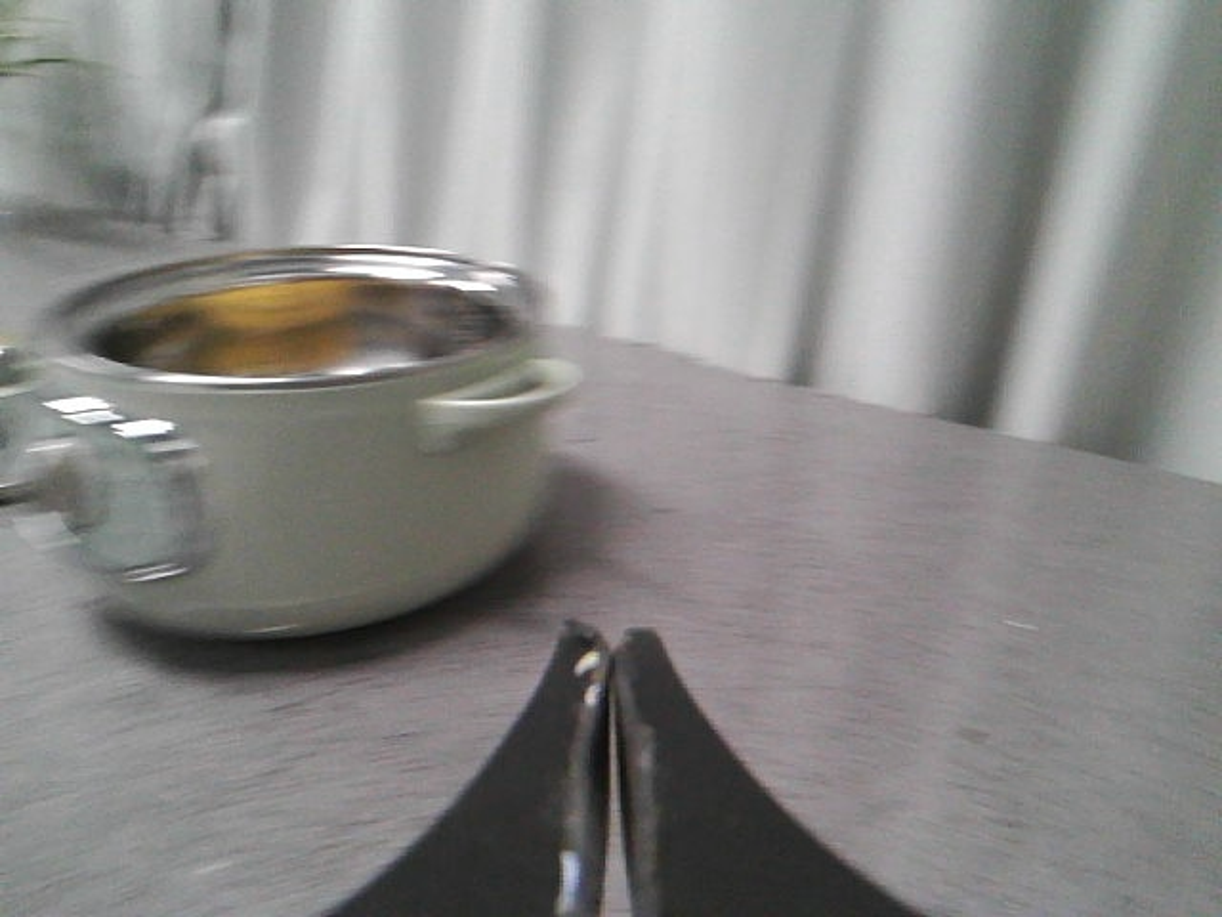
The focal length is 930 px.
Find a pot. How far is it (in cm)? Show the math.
Location: (287, 440)
Endpoints: (14, 469), (540, 416)
Apparent size = √((540 - 14)² + (469 - 416)²) = 529 px
True size ≈ 22.7 cm
Distance = focal length · true size / apparent size = 930 · 22.7 / 529 = 39.9 cm
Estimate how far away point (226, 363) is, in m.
0.522
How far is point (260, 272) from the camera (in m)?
0.539
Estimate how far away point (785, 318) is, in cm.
75.6
